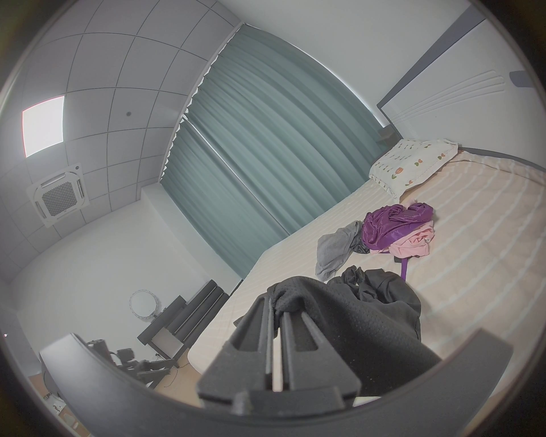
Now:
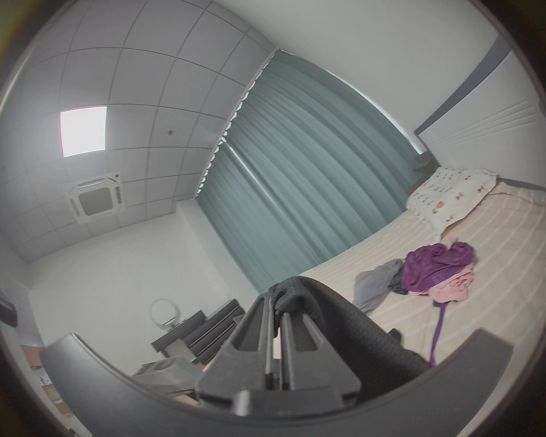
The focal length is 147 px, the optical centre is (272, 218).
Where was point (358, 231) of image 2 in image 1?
[324, 203]
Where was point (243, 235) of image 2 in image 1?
[212, 215]
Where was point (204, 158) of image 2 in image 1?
[165, 138]
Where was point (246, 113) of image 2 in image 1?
[209, 89]
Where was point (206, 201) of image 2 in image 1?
[171, 184]
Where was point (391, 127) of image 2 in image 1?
[356, 100]
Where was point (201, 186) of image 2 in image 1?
[165, 168]
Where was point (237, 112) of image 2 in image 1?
[199, 87]
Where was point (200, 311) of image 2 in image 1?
[180, 297]
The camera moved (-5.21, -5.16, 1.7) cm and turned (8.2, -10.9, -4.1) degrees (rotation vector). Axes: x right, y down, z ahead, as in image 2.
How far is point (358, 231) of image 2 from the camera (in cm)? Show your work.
In image 1: (324, 203)
Lens distortion: too large to triangulate
Depth ~ 154.4 cm
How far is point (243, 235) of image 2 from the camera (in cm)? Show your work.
In image 1: (212, 215)
Lens distortion: small
Corrected for the turn = (212, 215) rotated by (-8.2, 10.9, 4.1) degrees = (242, 233)
Disparity in y = 233 - 235 = -2 px, too small to triangulate
Depth ~ 261.8 cm
